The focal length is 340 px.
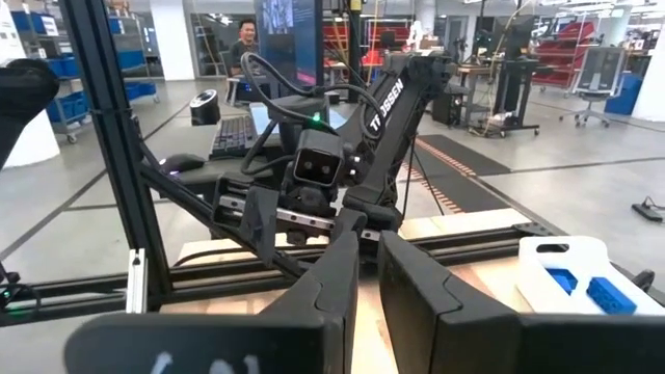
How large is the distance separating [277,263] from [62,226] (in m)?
2.664

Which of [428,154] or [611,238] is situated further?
[428,154]

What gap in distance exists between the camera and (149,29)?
484.1 centimetres

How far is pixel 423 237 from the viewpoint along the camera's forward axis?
697mm

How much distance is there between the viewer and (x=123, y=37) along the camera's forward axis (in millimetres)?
4712

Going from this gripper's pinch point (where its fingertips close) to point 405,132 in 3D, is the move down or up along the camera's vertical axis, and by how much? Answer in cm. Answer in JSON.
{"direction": "up", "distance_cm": 10.6}

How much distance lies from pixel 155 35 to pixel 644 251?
5921 millimetres

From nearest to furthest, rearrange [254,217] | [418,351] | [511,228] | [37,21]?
[418,351] → [254,217] → [511,228] → [37,21]

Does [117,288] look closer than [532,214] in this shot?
Yes

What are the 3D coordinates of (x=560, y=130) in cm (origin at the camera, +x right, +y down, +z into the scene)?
(337.0, -88.1, 503.7)

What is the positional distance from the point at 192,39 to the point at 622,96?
6.531 m

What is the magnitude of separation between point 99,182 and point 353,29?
304.4 centimetres

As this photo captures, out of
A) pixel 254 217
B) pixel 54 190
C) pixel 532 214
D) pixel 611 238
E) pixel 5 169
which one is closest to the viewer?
pixel 254 217

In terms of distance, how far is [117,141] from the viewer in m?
0.428

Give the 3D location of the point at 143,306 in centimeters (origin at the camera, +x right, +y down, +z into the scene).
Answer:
(-27.1, 16.6, 46.8)

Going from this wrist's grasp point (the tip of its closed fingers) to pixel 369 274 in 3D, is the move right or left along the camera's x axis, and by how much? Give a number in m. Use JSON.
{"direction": "right", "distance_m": 0.047}

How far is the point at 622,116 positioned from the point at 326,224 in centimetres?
687.4

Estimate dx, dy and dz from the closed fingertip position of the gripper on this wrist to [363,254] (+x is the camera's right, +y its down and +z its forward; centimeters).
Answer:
(1.9, 5.6, 27.8)

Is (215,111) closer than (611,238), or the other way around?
(215,111)

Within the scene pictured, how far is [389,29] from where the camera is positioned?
4.830 metres

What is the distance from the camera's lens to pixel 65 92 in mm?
4360

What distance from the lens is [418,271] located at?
0.076 metres

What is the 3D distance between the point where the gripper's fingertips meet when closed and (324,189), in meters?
0.260

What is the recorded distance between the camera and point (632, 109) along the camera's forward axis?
511.2cm

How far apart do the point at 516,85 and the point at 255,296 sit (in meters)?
5.182

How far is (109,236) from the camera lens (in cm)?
230.6

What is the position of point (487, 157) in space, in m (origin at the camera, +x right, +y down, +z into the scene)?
(1.772, -0.369, 3.947)
